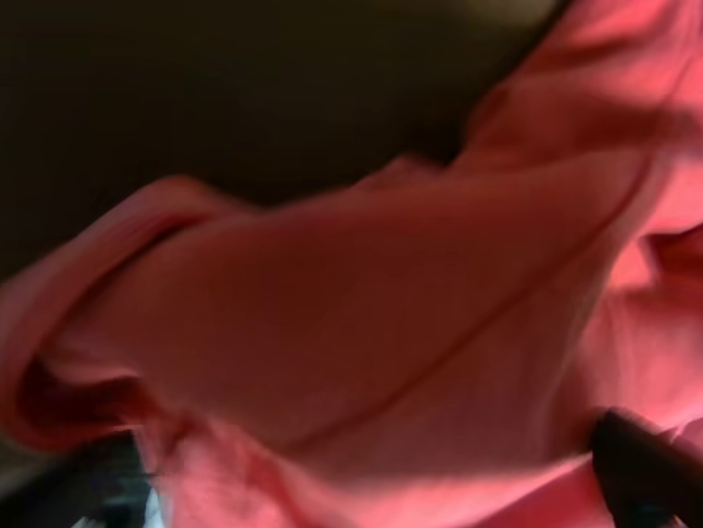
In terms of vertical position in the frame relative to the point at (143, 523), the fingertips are further up.
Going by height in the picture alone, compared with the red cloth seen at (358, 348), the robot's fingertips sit lower.
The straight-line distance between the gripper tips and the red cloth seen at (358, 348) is 0.02 m.
